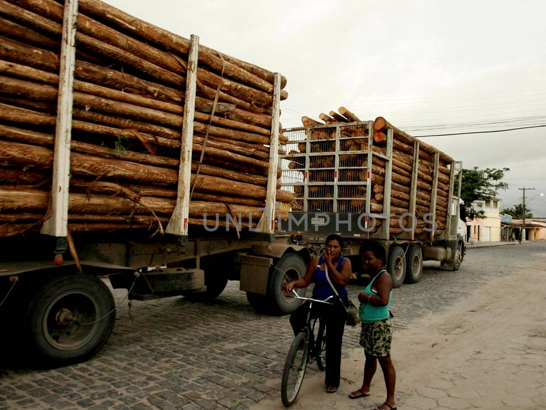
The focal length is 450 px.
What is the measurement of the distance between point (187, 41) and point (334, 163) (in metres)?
5.78

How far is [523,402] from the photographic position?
12.5 feet

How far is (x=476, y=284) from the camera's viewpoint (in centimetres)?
1234

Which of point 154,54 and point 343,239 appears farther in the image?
point 343,239

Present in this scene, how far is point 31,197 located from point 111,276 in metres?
1.59

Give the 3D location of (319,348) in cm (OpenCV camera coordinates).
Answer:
(48, 148, 462)

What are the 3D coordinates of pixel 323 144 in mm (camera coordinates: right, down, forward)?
(1287, -1522, 11422)

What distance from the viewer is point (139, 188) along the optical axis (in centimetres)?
556

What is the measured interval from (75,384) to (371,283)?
2952 millimetres

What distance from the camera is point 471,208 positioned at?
34407mm

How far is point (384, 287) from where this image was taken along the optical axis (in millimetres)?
3755

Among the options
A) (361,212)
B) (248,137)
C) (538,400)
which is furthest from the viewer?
(361,212)

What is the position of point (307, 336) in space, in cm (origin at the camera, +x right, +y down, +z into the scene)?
(32, 122, 415)

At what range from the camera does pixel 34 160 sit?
468 centimetres

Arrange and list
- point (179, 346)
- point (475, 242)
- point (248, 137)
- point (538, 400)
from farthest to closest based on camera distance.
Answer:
point (475, 242) > point (248, 137) > point (179, 346) > point (538, 400)

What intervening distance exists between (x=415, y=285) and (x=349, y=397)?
8.60m

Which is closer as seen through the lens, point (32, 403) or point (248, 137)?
point (32, 403)

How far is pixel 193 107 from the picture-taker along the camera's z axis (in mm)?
6009

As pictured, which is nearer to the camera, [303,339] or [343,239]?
[303,339]

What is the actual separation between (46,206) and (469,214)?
108ft

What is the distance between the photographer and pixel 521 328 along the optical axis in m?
6.85

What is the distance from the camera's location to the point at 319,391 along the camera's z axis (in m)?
4.31

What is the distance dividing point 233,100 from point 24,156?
2928 mm
